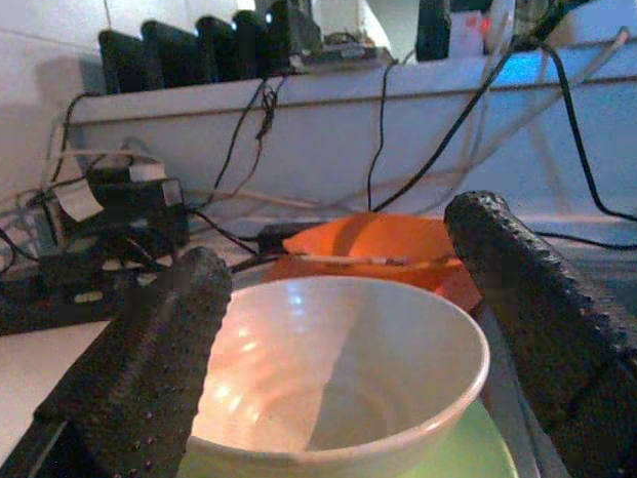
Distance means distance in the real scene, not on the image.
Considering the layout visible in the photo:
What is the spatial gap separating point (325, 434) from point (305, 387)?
0.036 m

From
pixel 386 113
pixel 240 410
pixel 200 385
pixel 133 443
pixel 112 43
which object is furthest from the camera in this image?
pixel 112 43

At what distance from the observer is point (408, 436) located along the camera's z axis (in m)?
0.134

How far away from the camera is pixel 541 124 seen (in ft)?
1.643

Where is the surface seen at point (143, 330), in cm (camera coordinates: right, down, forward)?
(-2.9, 1.5, 6.9)

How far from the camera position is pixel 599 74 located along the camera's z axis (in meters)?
0.471

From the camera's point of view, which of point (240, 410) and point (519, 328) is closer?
point (519, 328)

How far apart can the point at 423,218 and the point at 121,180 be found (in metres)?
0.432

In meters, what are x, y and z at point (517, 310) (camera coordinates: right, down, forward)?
(0.036, 0.013, 0.075)

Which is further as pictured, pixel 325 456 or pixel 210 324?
pixel 325 456

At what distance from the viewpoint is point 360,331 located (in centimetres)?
26.6

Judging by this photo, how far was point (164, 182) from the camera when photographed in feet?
2.030

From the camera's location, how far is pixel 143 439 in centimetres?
6.3

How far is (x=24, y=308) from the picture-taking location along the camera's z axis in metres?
0.416

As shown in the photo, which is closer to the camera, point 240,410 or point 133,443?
point 133,443

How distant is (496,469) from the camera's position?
200 mm

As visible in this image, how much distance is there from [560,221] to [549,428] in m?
0.534

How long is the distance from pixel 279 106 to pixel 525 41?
0.323 metres

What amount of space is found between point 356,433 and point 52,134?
682 mm

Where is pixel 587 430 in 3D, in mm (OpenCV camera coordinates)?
(40, 28, 60)

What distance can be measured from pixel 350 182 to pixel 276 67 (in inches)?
8.12

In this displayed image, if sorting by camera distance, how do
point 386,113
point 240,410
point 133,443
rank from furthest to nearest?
point 386,113 > point 240,410 > point 133,443

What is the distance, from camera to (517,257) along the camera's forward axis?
0.077m
